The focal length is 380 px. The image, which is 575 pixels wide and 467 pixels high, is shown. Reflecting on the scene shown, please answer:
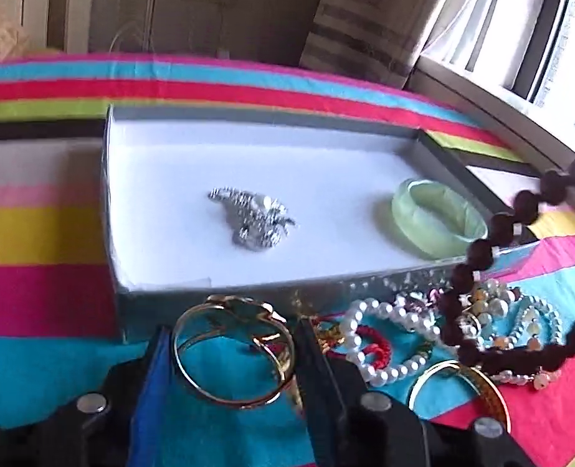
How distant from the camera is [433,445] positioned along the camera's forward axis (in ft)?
0.236

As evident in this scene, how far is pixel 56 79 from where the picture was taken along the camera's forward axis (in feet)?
1.108

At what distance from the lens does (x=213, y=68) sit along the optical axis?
461 millimetres

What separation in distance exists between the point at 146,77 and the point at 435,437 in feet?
1.398

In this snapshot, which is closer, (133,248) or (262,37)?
(133,248)

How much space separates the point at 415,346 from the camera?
0.605 feet

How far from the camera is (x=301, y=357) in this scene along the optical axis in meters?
0.107

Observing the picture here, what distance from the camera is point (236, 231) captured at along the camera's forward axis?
0.213m

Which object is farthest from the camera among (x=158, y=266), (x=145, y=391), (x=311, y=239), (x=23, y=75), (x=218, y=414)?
(x=23, y=75)

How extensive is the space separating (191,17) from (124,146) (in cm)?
95.4

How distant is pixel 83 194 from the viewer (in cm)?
20.6

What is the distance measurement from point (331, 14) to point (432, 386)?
3.147 feet

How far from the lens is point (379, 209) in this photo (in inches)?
10.80

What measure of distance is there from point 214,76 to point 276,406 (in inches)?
15.73

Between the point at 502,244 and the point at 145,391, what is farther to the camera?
the point at 502,244

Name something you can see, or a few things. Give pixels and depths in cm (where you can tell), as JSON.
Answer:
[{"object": "gold bangle", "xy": [230, 357]}, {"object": "tray", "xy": [137, 201], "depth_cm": 21.0}, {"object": "dark bead bracelet", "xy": [548, 276]}]

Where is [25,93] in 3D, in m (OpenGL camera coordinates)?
(-0.254, 0.143, -0.298)

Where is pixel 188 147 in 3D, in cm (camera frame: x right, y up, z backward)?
(-7.2, 6.4, -27.0)
